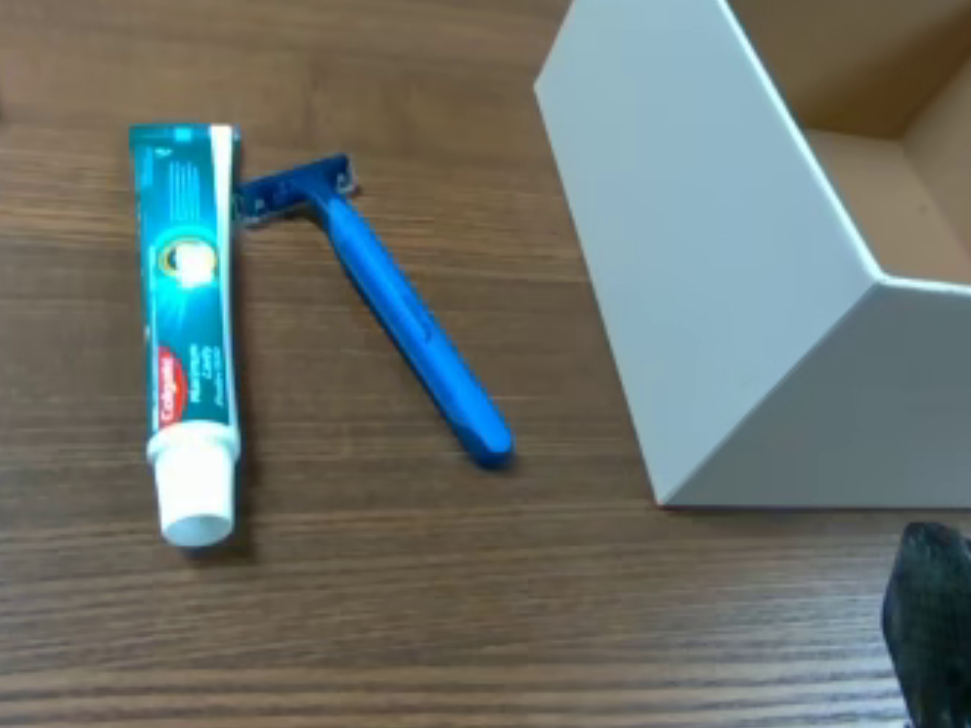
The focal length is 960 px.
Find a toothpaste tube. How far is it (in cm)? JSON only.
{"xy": [183, 154], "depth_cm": 28.9}
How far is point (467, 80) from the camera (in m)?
0.376
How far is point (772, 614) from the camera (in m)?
0.254
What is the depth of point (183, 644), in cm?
20.8
